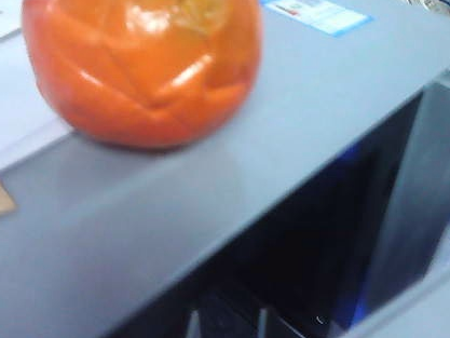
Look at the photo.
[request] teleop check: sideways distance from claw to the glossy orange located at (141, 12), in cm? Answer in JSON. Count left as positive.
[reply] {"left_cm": 2.8}
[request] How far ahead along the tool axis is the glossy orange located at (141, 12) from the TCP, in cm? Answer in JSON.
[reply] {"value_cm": 6.7}
